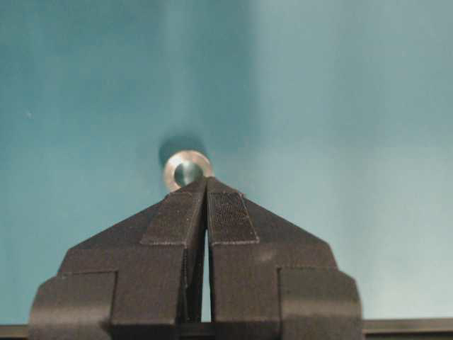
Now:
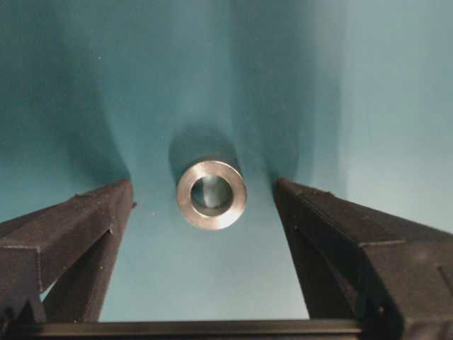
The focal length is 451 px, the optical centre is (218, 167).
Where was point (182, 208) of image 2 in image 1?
[170, 179]
